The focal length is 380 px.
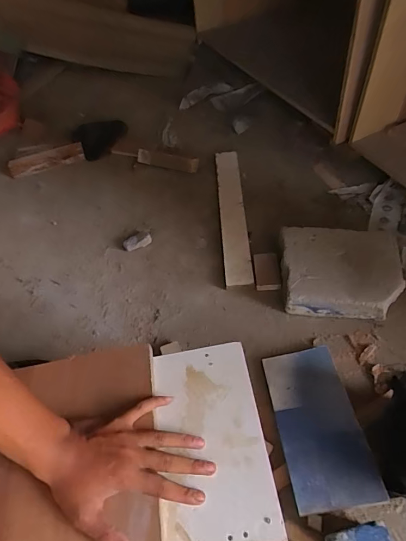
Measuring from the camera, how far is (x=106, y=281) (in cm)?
94.2

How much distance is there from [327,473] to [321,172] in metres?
0.805

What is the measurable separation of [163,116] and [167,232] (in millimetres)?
581

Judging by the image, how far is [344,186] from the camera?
1066 mm

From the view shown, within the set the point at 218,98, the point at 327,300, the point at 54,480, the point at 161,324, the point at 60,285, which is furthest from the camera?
the point at 218,98

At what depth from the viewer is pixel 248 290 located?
87.2cm

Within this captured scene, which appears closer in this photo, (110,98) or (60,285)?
(60,285)

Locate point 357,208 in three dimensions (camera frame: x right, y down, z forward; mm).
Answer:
(412, -164, 1009)

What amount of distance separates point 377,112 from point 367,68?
0.500 feet

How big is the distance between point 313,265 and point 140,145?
2.327 feet

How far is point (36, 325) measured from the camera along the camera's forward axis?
886 mm

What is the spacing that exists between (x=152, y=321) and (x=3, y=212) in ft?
2.104

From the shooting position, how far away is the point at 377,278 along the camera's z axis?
0.778 meters

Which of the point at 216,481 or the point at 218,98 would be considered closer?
the point at 216,481

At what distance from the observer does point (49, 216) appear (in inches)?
43.98

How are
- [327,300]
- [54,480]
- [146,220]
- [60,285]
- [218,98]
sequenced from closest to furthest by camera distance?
[54,480], [327,300], [60,285], [146,220], [218,98]

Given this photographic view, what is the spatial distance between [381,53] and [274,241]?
580 mm

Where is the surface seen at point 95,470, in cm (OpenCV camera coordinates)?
(-10.8, 20.1, 38.2)

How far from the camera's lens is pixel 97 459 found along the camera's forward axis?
1.283 feet

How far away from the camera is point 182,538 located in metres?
0.382

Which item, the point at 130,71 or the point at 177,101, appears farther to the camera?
the point at 130,71

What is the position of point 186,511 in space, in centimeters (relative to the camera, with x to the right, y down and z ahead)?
(-1.7, 25.3, 39.8)

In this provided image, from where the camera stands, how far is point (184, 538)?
1.253ft
